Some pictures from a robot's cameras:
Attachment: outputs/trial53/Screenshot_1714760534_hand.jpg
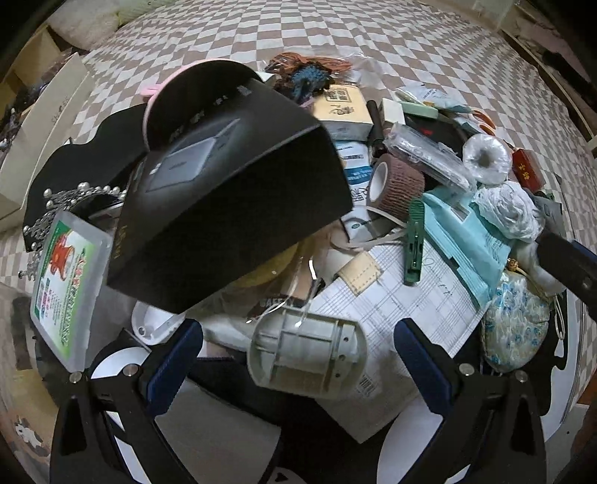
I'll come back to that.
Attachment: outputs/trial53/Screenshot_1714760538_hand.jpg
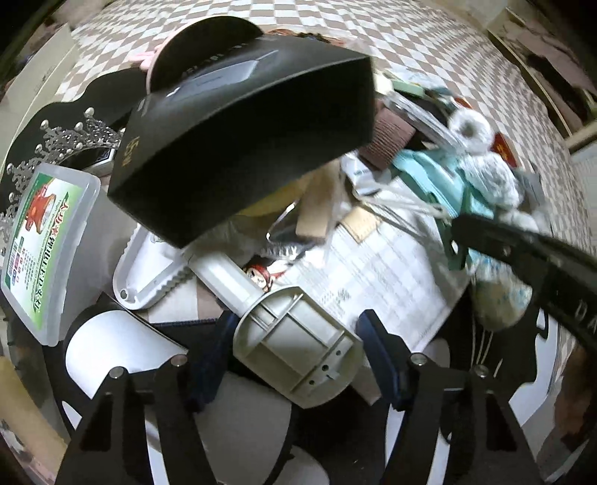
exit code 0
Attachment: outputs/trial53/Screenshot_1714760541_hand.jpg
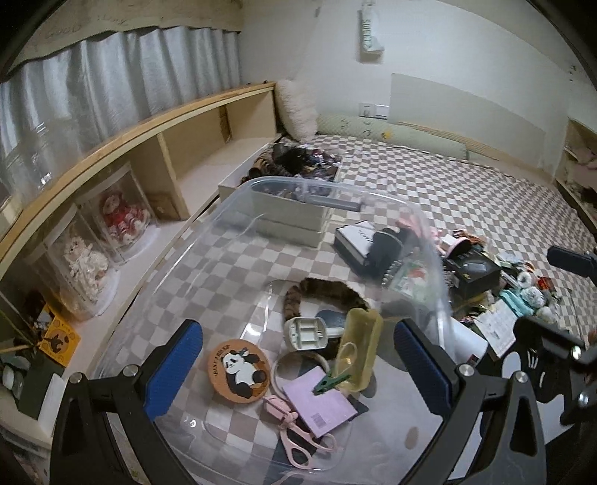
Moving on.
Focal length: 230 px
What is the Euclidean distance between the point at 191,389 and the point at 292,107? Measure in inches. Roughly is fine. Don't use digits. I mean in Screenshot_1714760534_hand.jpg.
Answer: six inches
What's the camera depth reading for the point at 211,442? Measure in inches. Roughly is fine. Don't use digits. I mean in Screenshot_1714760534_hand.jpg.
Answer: three inches
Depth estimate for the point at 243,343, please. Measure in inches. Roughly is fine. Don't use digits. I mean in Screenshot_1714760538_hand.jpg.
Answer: four inches
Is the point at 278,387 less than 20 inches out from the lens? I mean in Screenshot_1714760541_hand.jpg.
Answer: yes
